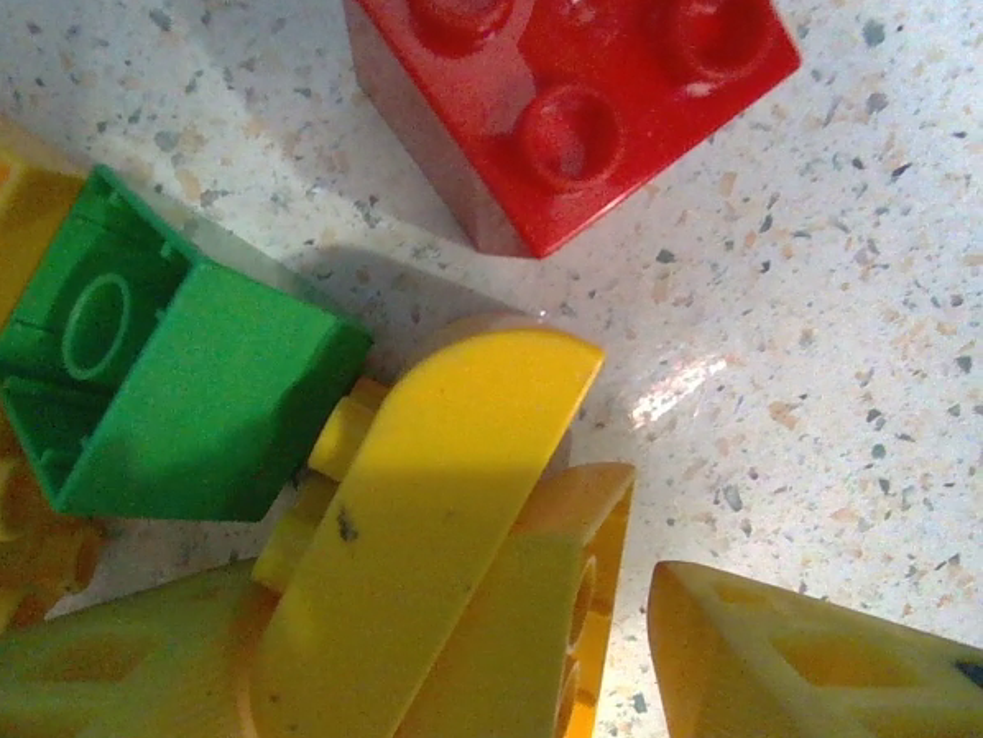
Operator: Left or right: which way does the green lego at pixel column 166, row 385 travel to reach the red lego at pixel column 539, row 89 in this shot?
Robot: right
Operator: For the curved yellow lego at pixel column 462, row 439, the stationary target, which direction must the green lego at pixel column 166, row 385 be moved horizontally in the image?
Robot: right
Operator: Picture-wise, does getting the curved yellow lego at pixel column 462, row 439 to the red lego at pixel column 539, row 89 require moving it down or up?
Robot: up
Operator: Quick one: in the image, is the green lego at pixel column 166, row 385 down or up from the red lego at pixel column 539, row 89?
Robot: down
